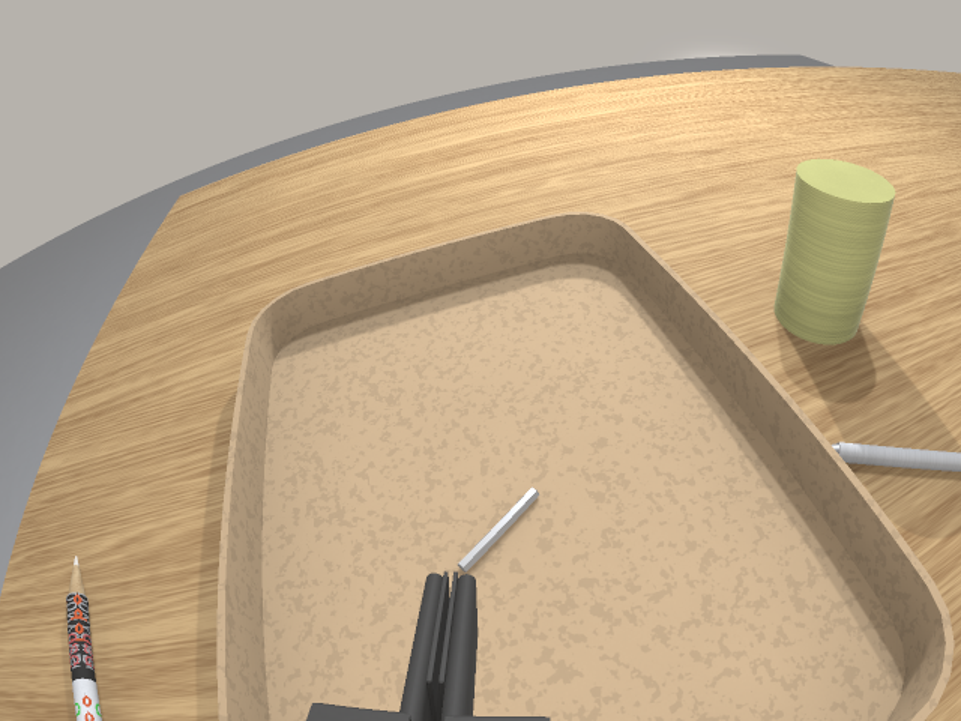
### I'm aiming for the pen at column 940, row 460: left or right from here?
right

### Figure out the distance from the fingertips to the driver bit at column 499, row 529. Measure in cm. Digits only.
7.6

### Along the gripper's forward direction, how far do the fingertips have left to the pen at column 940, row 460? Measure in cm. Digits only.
6.0

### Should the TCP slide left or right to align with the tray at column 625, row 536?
right

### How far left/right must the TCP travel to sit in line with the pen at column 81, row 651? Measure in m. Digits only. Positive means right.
-0.152

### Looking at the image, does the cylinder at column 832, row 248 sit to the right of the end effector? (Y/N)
Y

